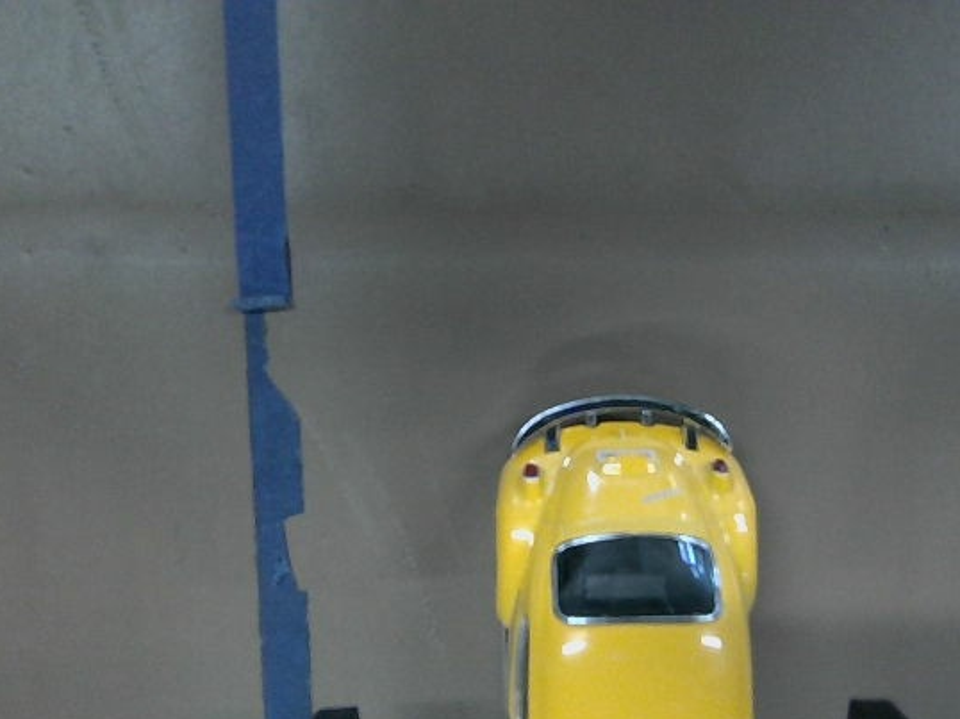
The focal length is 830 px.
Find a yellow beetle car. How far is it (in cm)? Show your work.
Location: (627, 507)
Endpoints: (504, 626), (746, 626)
Span in pixels = 746 - 504 = 242 px
Physical span ≈ 4.3 cm
Distance from the camera = focal length · physical span / span in pixels = 830 · 4.3 / 242 = 14.7 cm
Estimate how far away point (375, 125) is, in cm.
16.1
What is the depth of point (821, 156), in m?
0.161
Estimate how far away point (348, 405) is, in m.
0.168
